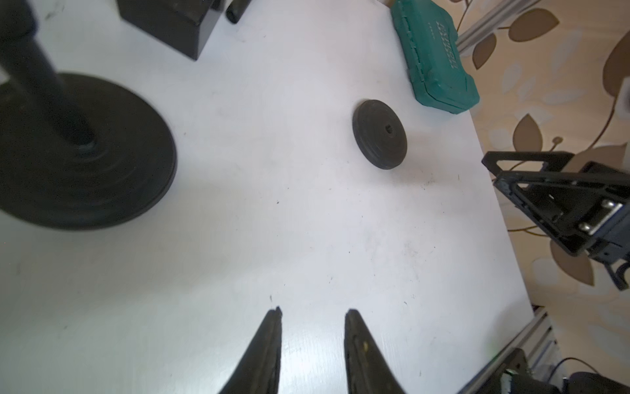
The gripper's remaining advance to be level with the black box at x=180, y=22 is 19 cm.
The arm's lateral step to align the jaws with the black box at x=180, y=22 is 12 cm left.
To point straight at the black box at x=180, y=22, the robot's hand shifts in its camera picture up.
